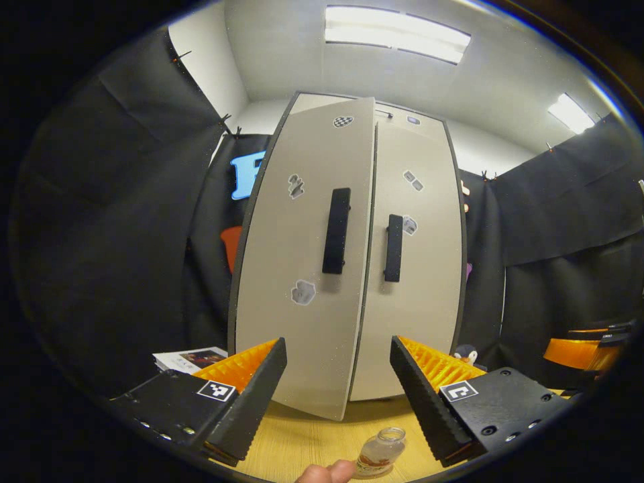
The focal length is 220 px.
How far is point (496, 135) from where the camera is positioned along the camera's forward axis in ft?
4.571

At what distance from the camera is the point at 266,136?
3.743 ft

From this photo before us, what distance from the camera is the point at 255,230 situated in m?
0.417

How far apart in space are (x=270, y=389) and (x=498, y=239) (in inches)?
47.18

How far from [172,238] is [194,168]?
39.3cm

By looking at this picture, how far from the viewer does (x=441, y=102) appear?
50.96 inches

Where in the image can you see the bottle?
[380,453]

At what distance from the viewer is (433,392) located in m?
0.064

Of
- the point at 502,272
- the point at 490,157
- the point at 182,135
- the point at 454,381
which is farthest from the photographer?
the point at 490,157

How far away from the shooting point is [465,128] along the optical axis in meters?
1.398

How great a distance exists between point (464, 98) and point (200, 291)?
2458 mm

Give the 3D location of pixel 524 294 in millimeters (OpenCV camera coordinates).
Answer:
(962, 292, 665)

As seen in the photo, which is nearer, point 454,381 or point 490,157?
point 454,381

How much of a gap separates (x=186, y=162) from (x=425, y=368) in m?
1.110

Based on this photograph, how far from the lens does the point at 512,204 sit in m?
0.755

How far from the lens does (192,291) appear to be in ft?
3.088

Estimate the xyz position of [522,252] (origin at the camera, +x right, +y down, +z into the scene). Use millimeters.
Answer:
(931, 54, 689)

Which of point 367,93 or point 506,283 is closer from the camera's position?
point 506,283
